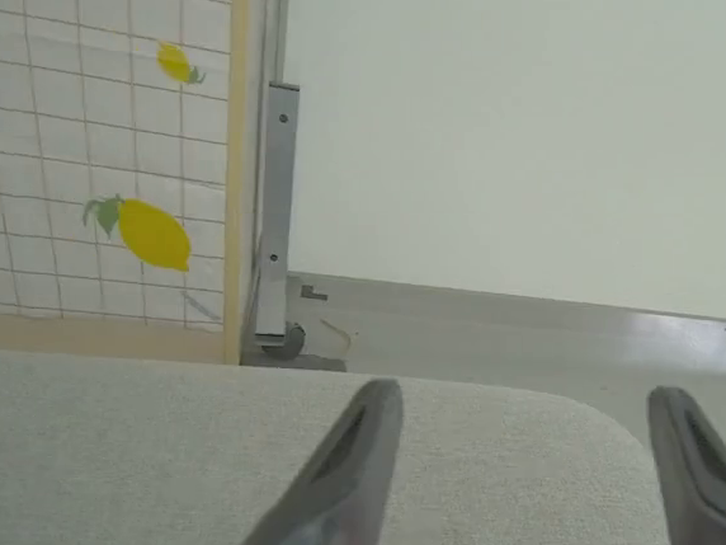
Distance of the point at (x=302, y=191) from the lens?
102.1 centimetres or so.
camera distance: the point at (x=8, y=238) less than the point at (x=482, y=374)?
Yep
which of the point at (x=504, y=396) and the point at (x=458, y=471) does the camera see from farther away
The farther one is the point at (x=504, y=396).
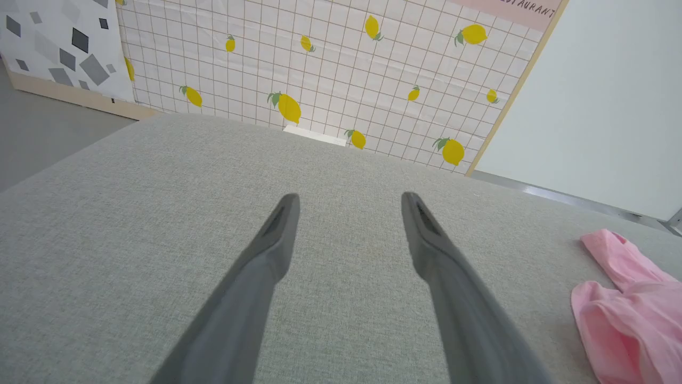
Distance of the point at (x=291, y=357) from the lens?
15.3 centimetres or so.
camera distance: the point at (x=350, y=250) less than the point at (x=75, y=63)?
Yep
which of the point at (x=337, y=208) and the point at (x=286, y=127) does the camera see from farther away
The farther one is the point at (x=286, y=127).
